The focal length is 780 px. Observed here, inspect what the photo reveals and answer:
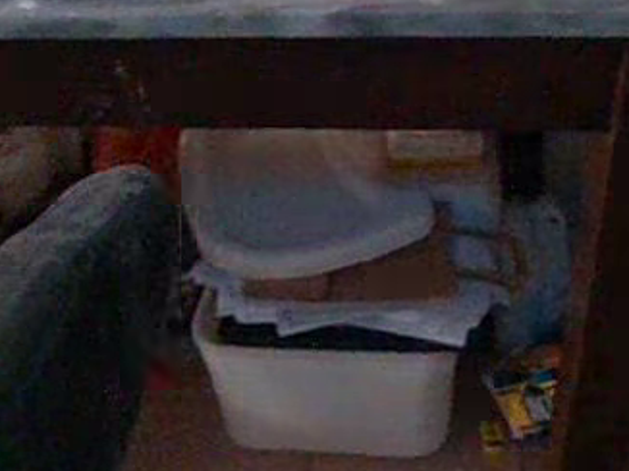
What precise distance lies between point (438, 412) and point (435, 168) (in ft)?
1.01

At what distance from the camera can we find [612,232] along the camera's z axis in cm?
48.9

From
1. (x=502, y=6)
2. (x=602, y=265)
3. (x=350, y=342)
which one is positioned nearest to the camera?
(x=502, y=6)

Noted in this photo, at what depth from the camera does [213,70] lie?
445mm

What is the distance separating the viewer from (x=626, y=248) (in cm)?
49.5

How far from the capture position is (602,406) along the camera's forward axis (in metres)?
0.60

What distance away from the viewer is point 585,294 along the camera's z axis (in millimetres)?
534

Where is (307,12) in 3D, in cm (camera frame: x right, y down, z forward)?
(-0.4, -12.0, 40.9)

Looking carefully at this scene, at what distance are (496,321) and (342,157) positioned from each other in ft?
0.97

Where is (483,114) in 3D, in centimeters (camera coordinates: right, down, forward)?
(9.9, -7.1, 44.6)

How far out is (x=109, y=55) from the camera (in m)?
0.45

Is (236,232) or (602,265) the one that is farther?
(236,232)

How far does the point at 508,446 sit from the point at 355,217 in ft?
1.22

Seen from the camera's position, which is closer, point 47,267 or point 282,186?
point 47,267

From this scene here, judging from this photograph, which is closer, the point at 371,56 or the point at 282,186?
the point at 371,56

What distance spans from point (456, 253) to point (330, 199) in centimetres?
16.8

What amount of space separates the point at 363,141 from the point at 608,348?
58.0 cm

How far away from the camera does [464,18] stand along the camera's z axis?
39.8 centimetres

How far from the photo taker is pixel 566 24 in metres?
0.39

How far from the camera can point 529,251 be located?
969 mm

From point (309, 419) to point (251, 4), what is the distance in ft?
2.21

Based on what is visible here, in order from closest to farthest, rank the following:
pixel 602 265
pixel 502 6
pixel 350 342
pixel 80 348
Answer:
pixel 80 348 < pixel 502 6 < pixel 602 265 < pixel 350 342

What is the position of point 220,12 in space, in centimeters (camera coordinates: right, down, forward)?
(-5.1, -12.1, 41.7)
